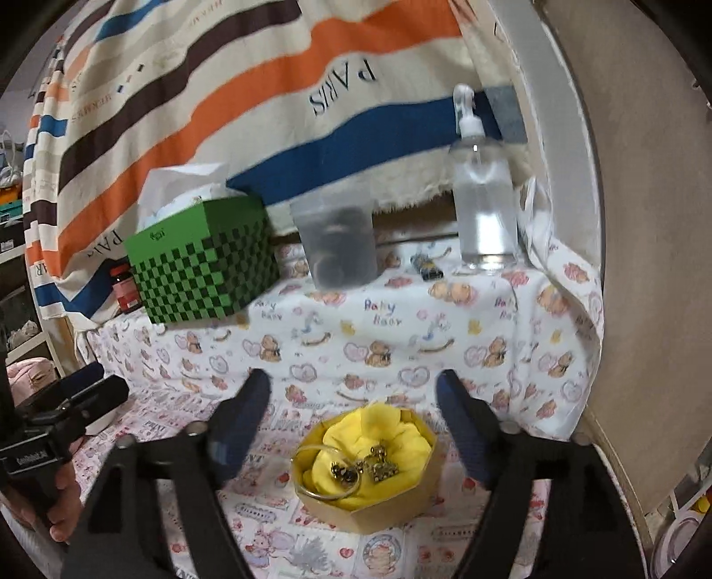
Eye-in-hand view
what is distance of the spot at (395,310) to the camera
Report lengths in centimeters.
26.5 centimeters

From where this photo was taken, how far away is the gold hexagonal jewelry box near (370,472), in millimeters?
196 millimeters

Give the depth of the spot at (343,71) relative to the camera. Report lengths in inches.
8.6 inches

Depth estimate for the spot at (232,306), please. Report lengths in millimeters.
282 millimeters

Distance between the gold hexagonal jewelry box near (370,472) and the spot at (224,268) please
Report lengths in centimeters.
24.9 centimeters

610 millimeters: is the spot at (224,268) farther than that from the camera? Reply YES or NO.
NO

